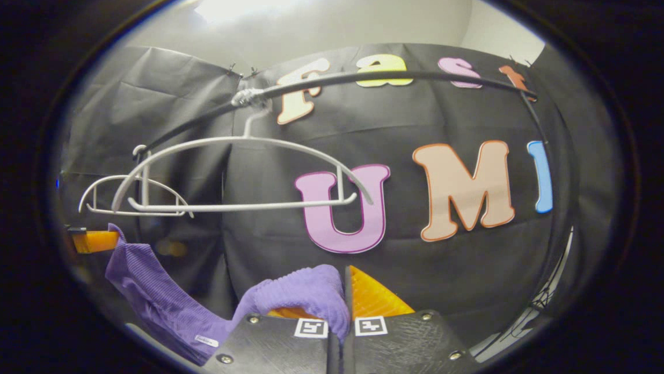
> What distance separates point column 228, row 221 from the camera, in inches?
Approximately 25.2 inches.
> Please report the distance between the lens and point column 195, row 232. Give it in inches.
It's 20.3 inches away.
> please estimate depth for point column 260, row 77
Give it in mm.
Estimated at 807 millimeters.
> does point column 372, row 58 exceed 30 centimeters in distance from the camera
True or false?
True
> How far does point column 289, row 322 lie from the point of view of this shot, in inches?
2.5 inches, roughly.
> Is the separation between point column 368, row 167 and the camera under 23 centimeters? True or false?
False
